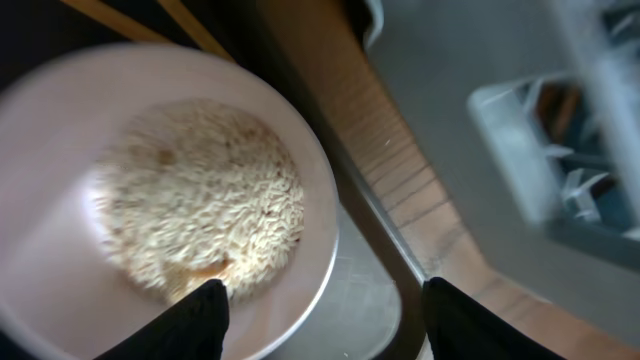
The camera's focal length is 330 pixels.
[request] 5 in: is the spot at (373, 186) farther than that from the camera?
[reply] yep
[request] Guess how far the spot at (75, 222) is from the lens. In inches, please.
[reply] Around 5.2 in.
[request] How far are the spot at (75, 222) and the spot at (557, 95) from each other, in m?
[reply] It comes to 0.244 m.
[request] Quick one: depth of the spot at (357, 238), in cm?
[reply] Roughly 17.0 cm from the viewpoint.
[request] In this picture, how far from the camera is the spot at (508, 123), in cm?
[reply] 10.8 cm.
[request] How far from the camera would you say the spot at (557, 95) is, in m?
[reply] Maybe 0.176 m.
